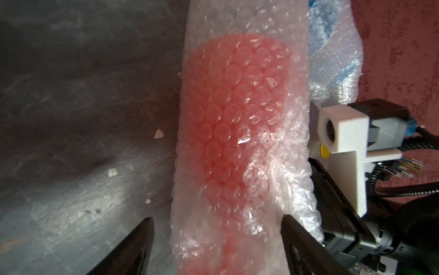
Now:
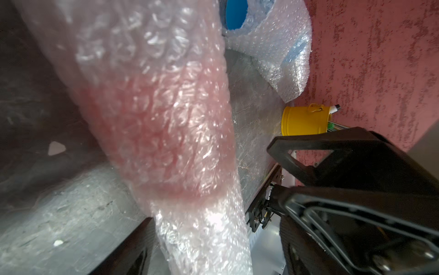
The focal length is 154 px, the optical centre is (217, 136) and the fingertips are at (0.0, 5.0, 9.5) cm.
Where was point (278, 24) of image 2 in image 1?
[330, 53]
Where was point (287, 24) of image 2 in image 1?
[339, 52]
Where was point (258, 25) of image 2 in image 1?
[313, 54]
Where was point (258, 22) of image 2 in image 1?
[312, 51]
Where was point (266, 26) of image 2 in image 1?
[319, 54]
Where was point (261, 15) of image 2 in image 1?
[315, 44]
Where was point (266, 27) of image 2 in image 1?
[319, 55]
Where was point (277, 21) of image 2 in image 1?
[330, 50]
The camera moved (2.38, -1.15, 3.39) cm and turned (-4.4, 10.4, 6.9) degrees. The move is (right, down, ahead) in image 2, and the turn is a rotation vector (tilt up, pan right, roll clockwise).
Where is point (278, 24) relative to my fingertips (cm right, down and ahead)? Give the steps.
Match in image 1: (330, 53)
Lens distortion: small, but non-square pixels can throw off triangulation
Estimated depth ≈ 16.5 cm
Right of the camera ≈ 6.5 cm
Down from the camera ≈ -11.2 cm
Offset = (right, down, depth) - fingertips = (6.5, -11.2, 16.5) - (0.0, 5.0, 9.5) = (6.5, -16.2, 7.0) cm
Between the fingers? no
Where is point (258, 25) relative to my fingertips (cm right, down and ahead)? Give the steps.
Match in image 1: (313, 54)
Lens distortion: small
Corrected for the turn = (313, 54) rotated by (4.4, -10.4, -6.9) degrees = (271, 37)
Shift in x = 271 - 258 = 13 px
Pixels from centre = 271 - 217 = 54 px
Depth = (focal length × move right - pixels from centre × move ahead) / shift = (154 × 2.38 - 54 × 3.39) / 13 = (366.52 - 183.06) / 13 = 183.46 / 13 = 14.1 cm
Right of the camera ≈ 3.8 cm
Down from the camera ≈ -9.4 cm
Offset = (right, down, depth) - fingertips = (3.8, -9.4, 14.1) - (0.0, 5.0, 9.5) = (3.8, -14.4, 4.6) cm
Between the fingers? no
